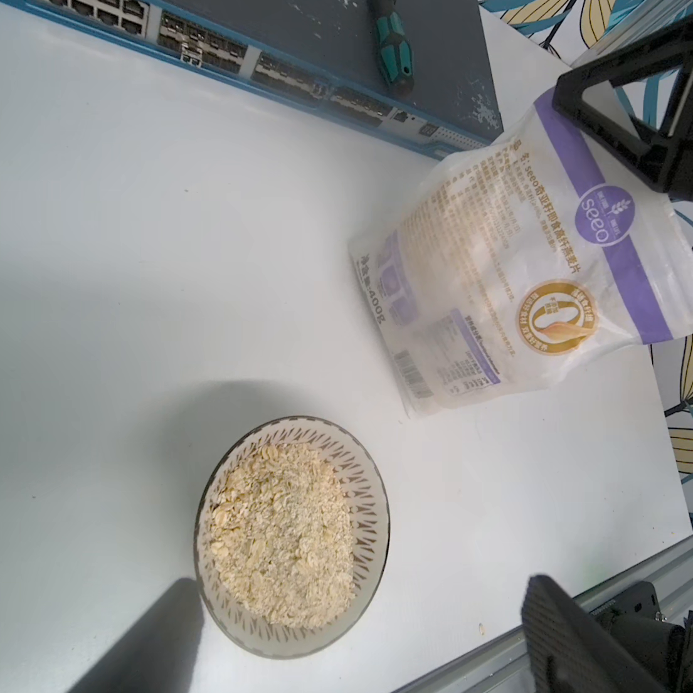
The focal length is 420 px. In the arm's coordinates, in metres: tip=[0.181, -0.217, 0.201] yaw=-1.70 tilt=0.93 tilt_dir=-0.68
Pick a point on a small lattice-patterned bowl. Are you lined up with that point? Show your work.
Small lattice-patterned bowl: at (280, 642)
Going straight down, the gripper lands at: (197, 537)
Error right in the picture ≈ 0.046 m
Error up in the picture ≈ -0.051 m
Picture right, in the arm's axes = (cos(yaw), sin(yaw)) = (cos(-1.70), sin(-1.70)) = (-0.129, -0.992)
Picture up, in the arm's axes = (-sin(yaw), cos(yaw)) = (0.992, -0.129)
Move = error right × picture right + error up × picture up = 0.046 × (-0.129, -0.992) + (-0.051) × (0.992, -0.129) = (-0.057, -0.039) m
Target = tip + move = (0.181, -0.217) + (-0.057, -0.039) = (0.124, -0.256) m
Length of the move = √((-0.057)² + (-0.039)²) = 0.069 m
Lined up (within 0.02 m)? 0.069 ≥ 0.02, so no
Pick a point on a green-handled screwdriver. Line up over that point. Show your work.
Green-handled screwdriver: at (389, 56)
Going straight down, the gripper lands at: (197, 537)
Error right in the picture ≈ 0.115 m
Error up in the picture ≈ 0.343 m
Picture right, in the arm's axes = (cos(yaw), sin(yaw)) = (cos(-1.70), sin(-1.70)) = (-0.129, -0.992)
Picture up, in the arm's axes = (-sin(yaw), cos(yaw)) = (0.992, -0.129)
Move = error right × picture right + error up × picture up = 0.115 × (-0.129, -0.992) + 0.343 × (0.992, -0.129) = (0.325, -0.158) m
Target = tip + move = (0.181, -0.217) + (0.325, -0.158) = (0.506, -0.375) m
Length of the move = √(0.325² + (-0.158)²) = 0.361 m
Already lined up (within 0.02 m)? 0.361 ≥ 0.02, so no
